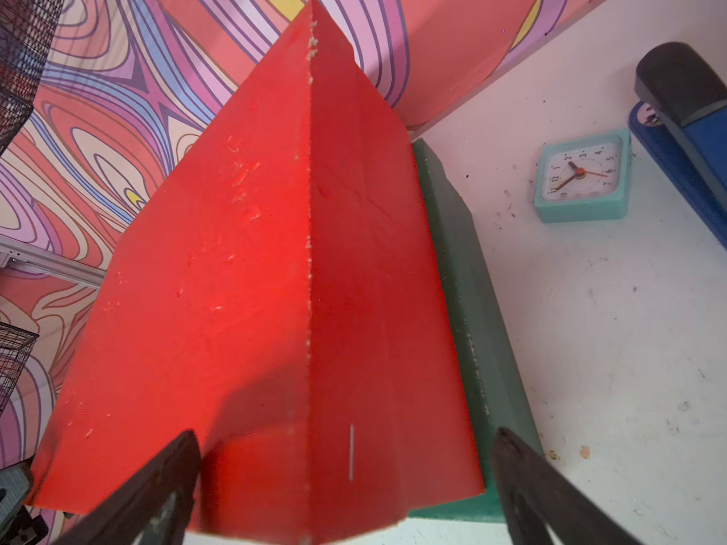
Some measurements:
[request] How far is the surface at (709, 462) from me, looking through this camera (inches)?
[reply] approx. 7.5 in
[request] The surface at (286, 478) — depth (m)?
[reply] approx. 0.075 m
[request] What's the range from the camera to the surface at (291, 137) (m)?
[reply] approx. 0.141 m
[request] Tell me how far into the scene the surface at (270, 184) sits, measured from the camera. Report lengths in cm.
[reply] approx. 13.9 cm
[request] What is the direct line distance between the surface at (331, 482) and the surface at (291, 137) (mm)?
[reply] approx. 128 mm
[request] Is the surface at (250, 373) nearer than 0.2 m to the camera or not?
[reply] yes
